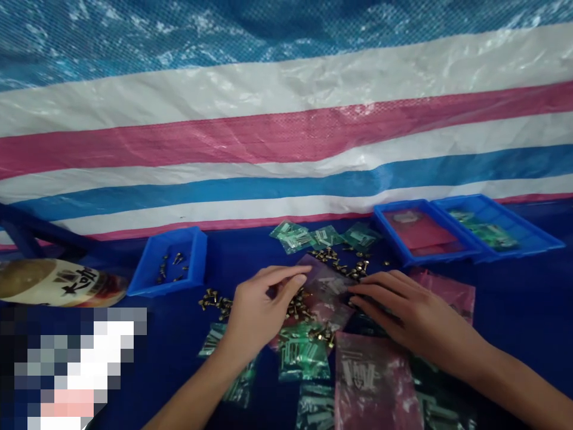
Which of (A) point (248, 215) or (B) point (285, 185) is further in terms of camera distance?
(A) point (248, 215)

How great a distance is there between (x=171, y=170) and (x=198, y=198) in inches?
3.69

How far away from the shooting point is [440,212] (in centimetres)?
30.9

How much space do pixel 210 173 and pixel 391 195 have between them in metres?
0.34

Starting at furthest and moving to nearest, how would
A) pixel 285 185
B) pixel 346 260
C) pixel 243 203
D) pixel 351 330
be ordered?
1. pixel 243 203
2. pixel 285 185
3. pixel 346 260
4. pixel 351 330

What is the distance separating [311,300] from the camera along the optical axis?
0.897ft

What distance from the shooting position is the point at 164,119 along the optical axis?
0.22 metres

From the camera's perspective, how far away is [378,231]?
355 mm

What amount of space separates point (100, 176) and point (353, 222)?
1.566 ft

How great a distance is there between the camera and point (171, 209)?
1.422ft

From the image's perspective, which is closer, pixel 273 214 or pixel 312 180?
pixel 312 180

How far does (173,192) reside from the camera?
1.238 feet

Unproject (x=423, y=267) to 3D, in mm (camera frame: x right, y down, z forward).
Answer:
(219, 110, 288)

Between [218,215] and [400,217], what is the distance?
0.38 metres

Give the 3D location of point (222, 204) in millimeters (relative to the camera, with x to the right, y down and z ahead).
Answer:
(-137, -31, 412)

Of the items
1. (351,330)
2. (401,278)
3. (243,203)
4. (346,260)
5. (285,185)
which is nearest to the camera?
(401,278)

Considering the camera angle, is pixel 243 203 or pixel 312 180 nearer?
pixel 312 180

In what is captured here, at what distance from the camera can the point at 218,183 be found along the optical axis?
0.35m

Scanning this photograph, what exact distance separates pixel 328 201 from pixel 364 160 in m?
0.12

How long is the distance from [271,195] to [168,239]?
0.802ft

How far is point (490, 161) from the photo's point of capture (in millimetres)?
292

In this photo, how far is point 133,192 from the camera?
1.263 ft

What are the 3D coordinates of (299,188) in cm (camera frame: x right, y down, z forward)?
(2.5, -6.7, 35.3)
